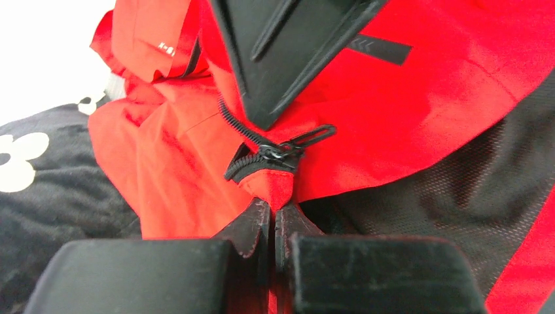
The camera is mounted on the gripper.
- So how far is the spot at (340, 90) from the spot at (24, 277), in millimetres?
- Looks like 405 millimetres.
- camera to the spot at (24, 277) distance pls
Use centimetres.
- Roughly 32.4 centimetres from the viewpoint.
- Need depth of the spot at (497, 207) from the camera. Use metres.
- 0.193 metres, roughly.
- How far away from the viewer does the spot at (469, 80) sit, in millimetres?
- That's 178 millimetres.
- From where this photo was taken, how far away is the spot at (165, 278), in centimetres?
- Close to 3.1 centimetres.
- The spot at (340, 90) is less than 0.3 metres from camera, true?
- Yes.
